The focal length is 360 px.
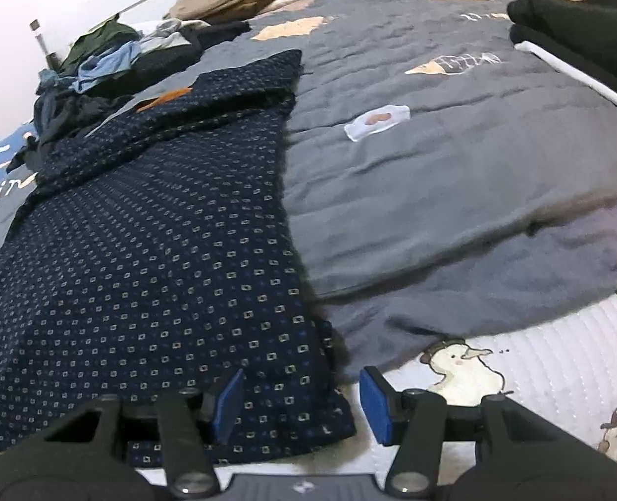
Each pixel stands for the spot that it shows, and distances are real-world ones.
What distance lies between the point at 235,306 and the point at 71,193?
407 millimetres

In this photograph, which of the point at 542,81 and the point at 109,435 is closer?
the point at 109,435

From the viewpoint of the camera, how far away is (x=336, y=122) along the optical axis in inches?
14.48

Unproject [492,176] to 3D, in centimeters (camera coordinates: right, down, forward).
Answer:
(13.5, -5.7, 24.4)

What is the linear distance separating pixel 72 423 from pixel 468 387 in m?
0.177

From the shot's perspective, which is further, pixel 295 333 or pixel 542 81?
pixel 542 81

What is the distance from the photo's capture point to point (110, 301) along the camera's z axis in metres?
0.249

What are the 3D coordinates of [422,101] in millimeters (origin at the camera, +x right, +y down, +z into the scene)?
(115, -153, 343)

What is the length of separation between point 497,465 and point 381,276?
0.174 metres

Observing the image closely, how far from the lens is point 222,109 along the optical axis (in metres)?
0.432

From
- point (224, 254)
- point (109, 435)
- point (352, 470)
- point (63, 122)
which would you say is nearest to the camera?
point (109, 435)

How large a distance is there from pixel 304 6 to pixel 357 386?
137.7 cm

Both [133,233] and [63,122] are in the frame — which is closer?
[133,233]

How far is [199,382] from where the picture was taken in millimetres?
201

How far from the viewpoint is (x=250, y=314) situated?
0.203 metres

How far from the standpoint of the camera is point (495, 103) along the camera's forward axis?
0.307 metres

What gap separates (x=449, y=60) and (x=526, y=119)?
0.627 feet

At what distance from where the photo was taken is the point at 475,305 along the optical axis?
0.660ft

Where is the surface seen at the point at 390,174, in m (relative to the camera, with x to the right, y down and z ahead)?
(0.063, -0.059, 0.275)

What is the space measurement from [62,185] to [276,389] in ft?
1.581

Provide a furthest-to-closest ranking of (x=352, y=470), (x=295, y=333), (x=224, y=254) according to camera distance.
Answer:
(x=224, y=254), (x=295, y=333), (x=352, y=470)

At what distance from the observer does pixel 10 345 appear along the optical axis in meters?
0.249

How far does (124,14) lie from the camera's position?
1.468 metres
